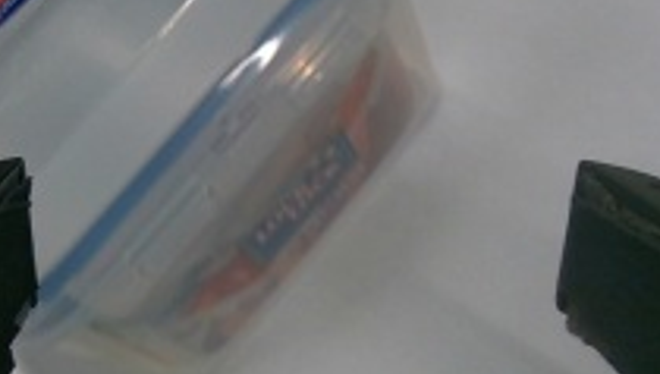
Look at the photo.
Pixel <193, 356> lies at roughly 176 mm from the camera.
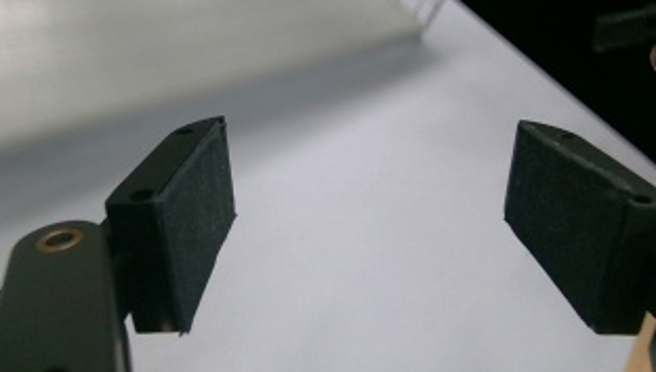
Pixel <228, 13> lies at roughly 343 mm from the camera.
